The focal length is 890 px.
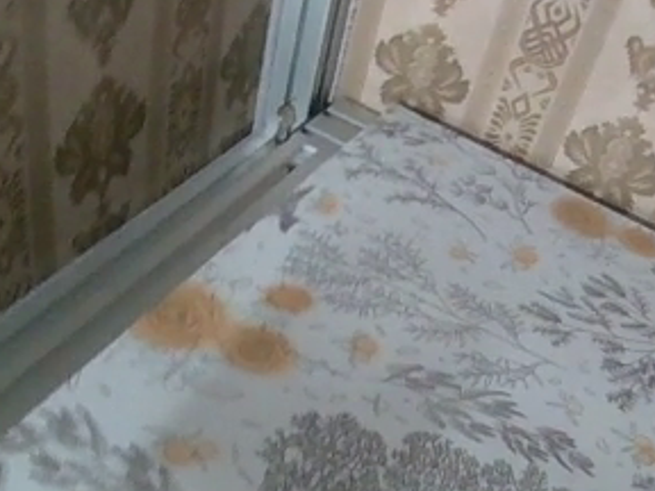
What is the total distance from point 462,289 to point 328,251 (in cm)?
7.5

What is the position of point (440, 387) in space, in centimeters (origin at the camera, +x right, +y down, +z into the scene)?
(5.4, 6.8, 41.7)

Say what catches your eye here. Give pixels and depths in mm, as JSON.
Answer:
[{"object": "floral table cover", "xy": [462, 448], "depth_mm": 391}]

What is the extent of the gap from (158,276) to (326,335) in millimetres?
97

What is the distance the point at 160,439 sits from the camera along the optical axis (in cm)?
36.8

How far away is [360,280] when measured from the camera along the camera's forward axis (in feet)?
1.53

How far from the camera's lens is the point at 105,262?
488 millimetres

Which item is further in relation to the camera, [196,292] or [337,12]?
[337,12]

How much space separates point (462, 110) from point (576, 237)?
12.5 cm

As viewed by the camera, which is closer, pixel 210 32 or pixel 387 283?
pixel 387 283

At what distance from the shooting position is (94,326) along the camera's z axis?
437 millimetres

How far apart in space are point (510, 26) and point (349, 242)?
183mm

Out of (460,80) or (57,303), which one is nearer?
(57,303)

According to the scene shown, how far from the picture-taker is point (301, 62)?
0.61 m

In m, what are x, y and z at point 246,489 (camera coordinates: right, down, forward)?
(-0.032, 0.098, 0.356)

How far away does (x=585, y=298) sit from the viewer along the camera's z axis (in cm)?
49.1

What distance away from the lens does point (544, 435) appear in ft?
1.33

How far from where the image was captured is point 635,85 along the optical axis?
1.747 feet
